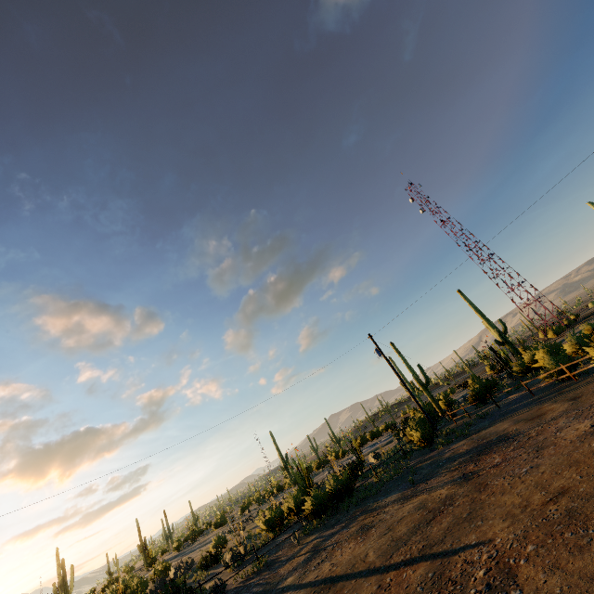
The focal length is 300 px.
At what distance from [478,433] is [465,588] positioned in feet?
41.8

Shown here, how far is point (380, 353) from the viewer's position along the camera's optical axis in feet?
81.3

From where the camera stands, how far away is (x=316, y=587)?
8.70m

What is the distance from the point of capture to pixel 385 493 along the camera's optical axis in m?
14.5

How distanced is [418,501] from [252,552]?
45.5 feet

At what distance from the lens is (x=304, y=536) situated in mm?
15406

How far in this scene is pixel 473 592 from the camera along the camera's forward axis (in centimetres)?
494

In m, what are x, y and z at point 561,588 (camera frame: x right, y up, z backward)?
(3.60, -3.98, -4.05)

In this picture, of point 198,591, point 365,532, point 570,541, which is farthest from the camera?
point 198,591

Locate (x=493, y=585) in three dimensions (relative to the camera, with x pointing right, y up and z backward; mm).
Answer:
(3227, -4738, -4883)

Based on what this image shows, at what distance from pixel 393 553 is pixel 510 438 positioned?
7.30m

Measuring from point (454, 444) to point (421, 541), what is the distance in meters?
10.7

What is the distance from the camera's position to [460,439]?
16781 millimetres

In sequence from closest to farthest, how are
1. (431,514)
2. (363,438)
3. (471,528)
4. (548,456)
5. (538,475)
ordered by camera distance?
1. (471,528)
2. (538,475)
3. (548,456)
4. (431,514)
5. (363,438)

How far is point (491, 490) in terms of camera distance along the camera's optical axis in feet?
27.1

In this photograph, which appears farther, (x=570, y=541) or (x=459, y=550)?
(x=459, y=550)

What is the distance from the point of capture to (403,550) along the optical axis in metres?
7.80

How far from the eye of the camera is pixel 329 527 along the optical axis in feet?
47.3

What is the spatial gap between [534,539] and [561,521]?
0.60 metres

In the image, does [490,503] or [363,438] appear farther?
[363,438]

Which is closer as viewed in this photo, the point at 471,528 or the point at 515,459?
the point at 471,528

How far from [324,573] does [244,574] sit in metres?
8.15

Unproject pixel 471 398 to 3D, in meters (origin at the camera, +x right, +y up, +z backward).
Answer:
(14.21, -8.26, -24.12)
